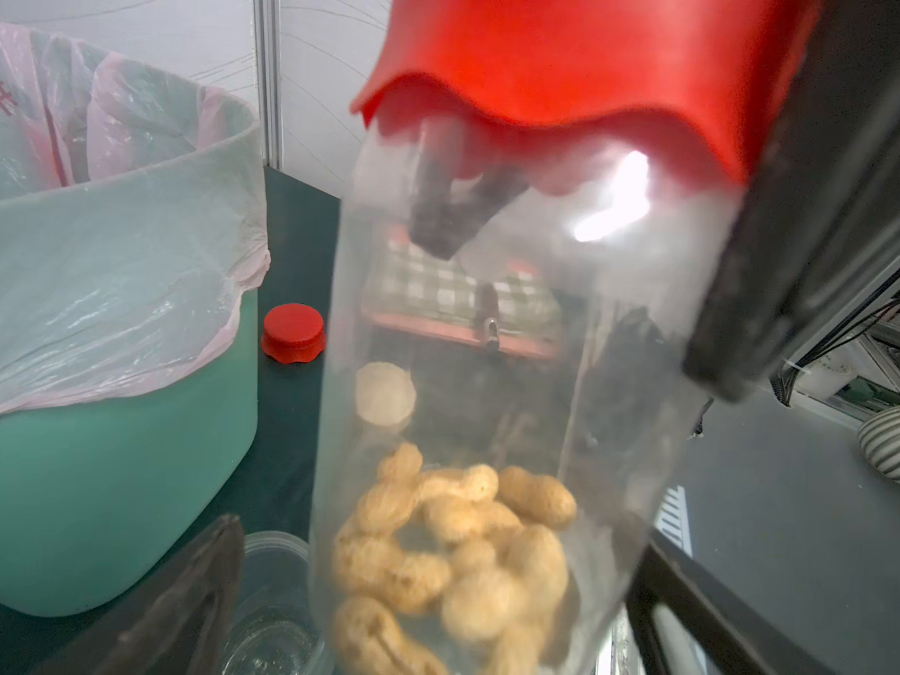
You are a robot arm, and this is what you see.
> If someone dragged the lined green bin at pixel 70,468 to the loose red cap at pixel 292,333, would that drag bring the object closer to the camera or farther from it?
Farther.
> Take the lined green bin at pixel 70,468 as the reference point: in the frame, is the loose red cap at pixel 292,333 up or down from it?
Up.
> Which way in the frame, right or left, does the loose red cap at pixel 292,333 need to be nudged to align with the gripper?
Right.
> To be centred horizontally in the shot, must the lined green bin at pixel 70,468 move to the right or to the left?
Right.
